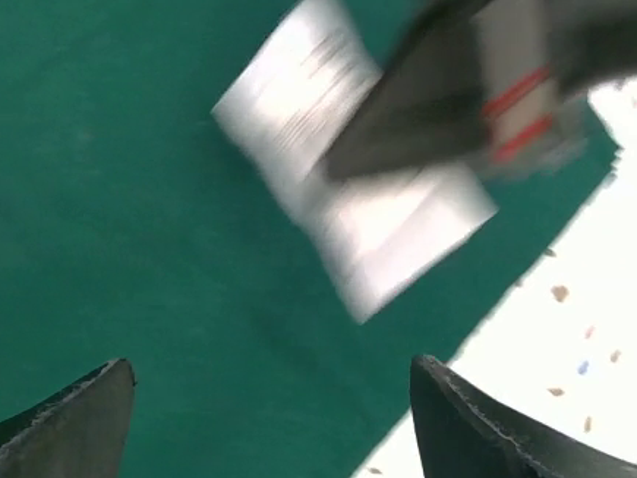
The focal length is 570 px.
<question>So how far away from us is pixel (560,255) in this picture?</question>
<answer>About 41.3 centimeters</answer>
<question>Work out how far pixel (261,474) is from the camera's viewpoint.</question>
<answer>About 31.7 centimeters</answer>
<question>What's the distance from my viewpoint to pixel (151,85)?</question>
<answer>About 31.8 centimeters</answer>
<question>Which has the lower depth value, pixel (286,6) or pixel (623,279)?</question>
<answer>Pixel (286,6)</answer>
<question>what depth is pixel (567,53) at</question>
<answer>About 18.3 centimeters</answer>
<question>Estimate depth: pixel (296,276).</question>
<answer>About 33.7 centimeters</answer>
